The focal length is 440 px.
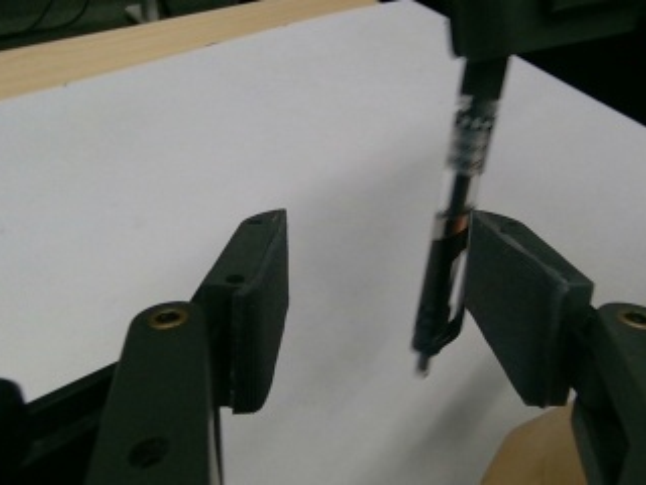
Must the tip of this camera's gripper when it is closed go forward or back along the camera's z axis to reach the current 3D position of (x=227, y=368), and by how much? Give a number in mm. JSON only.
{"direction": "back", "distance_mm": 44}

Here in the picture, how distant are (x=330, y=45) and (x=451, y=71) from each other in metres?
0.117

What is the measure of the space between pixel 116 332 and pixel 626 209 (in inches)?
13.65

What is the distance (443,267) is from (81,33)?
1.698 metres

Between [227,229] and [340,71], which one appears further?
[340,71]

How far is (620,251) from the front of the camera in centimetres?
28.3

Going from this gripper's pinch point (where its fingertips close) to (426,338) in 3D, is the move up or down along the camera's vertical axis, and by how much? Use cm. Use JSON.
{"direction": "down", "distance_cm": 2.9}

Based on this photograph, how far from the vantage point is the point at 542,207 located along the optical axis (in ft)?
0.987

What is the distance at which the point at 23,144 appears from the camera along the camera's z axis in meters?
0.269

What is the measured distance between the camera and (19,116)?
285 millimetres

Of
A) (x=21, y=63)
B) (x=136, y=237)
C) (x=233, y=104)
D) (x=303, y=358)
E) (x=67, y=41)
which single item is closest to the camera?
(x=303, y=358)

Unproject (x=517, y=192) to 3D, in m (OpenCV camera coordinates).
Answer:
(0.140, -0.036, 0.307)

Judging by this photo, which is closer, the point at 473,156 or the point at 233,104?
the point at 473,156

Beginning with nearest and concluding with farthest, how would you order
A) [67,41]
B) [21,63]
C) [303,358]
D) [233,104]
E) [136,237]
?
[303,358] < [136,237] < [233,104] < [21,63] < [67,41]

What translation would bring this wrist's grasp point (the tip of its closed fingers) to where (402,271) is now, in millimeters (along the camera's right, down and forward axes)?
(29, 15, 135)

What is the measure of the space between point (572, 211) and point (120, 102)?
0.326 metres

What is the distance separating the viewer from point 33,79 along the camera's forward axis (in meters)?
0.340

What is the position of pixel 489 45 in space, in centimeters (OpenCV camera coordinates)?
(3.9, -4.7, 10.1)

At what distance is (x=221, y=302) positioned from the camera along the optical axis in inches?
2.59

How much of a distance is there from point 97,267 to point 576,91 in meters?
0.450

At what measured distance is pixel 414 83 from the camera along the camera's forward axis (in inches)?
15.09

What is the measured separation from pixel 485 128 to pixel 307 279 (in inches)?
5.50

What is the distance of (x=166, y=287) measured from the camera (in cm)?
21.9

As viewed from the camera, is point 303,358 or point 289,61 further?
point 289,61

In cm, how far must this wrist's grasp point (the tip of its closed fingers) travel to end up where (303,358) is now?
11.1

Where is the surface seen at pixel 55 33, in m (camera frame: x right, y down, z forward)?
(-0.843, -0.661, 1.430)

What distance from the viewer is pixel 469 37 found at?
102mm
